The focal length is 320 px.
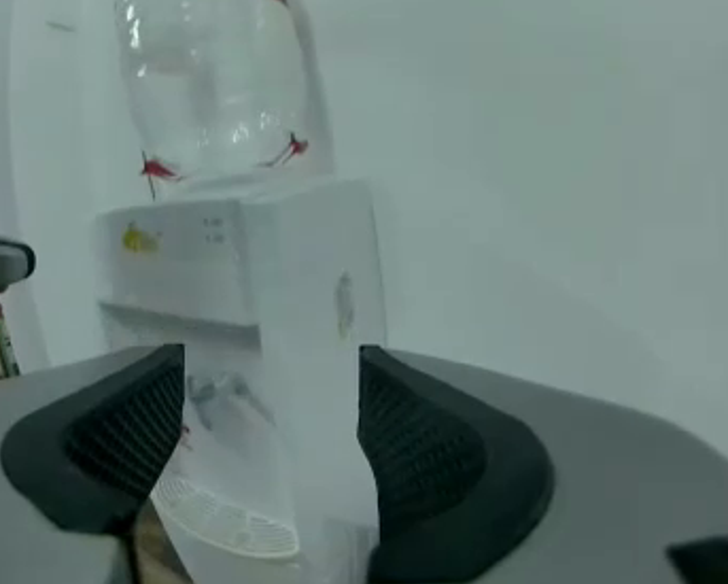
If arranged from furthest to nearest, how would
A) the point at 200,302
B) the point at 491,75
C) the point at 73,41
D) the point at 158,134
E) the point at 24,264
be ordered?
1. the point at 73,41
2. the point at 491,75
3. the point at 158,134
4. the point at 200,302
5. the point at 24,264

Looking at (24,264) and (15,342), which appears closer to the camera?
(24,264)

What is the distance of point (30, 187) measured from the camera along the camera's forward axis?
18.32 inches

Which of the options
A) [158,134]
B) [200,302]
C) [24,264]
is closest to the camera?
[24,264]

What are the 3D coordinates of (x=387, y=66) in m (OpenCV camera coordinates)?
(0.051, -0.313, 0.394)

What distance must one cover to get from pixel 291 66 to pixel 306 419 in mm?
379

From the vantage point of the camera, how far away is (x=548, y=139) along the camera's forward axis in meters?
0.387

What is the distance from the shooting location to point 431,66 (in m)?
0.383

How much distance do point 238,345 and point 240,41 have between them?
0.312 meters

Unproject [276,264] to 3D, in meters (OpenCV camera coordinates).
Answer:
(-0.063, -0.019, 0.234)

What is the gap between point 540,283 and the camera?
45.6 cm

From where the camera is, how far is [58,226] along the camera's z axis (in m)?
0.552

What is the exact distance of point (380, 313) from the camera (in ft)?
1.635

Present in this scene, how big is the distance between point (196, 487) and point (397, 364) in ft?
1.516

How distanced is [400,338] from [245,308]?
13.22 inches

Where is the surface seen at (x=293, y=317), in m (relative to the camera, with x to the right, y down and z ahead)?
(-0.055, 0.022, 0.260)

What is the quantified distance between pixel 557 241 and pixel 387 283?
9.64 inches

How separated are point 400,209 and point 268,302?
292 millimetres

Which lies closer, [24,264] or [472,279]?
[24,264]

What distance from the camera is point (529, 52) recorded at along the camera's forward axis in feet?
1.146

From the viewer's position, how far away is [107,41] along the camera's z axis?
44.7 cm

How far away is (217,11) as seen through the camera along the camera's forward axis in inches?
8.58
